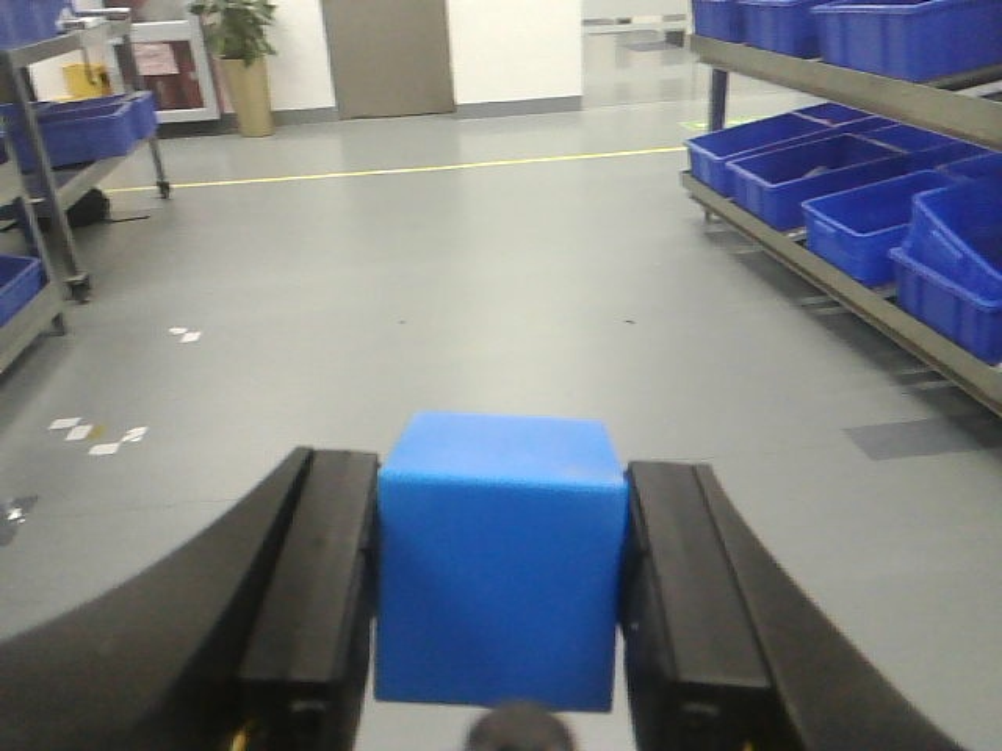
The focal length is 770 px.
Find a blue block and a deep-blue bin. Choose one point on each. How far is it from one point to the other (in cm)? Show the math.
Blue block: at (503, 509), depth ≈ 10.7 cm
Deep-blue bin: at (799, 163), depth ≈ 266.0 cm
Gap across the image ≈ 124.7 cm
Depth gap = 266.0 − 10.7 = 255.3 cm
Total distance = √(gap across the image² + depth gap²) = √(124.7² + 255.3²) = 284.1 cm
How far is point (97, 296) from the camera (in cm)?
286.0
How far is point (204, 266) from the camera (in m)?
3.067
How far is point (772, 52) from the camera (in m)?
2.345
